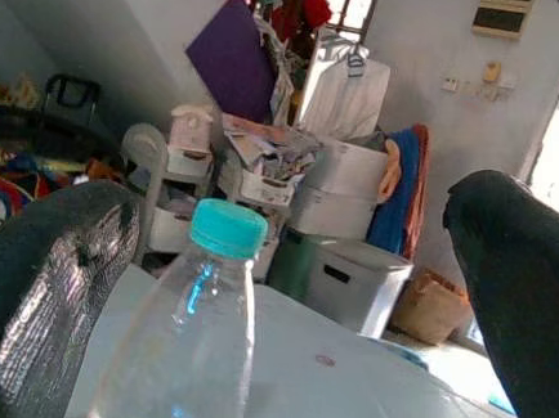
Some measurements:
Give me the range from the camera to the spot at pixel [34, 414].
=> 6.2 cm.
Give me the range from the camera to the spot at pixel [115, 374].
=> 21.1 cm.
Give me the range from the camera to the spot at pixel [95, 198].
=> 8.1 cm.
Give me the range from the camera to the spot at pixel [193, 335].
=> 19.7 cm.
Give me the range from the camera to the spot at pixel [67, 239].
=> 7.1 cm.
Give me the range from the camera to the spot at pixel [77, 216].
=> 7.5 cm.
